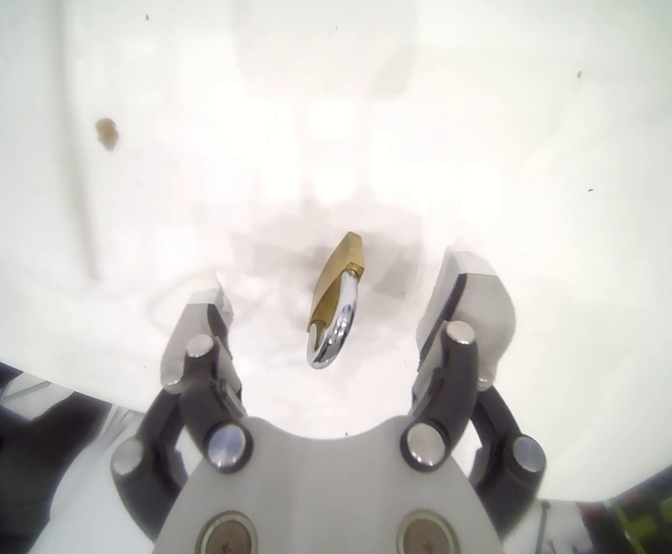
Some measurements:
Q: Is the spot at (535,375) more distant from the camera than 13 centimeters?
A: Yes
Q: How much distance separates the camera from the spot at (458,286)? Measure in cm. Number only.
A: 8.7
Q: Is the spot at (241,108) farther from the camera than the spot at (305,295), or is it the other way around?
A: spot at (305,295)
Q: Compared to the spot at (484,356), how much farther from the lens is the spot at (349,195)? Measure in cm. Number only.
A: 4.7
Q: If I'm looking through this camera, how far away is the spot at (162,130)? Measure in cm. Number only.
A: 11.3
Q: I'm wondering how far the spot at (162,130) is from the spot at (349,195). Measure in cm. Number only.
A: 9.0
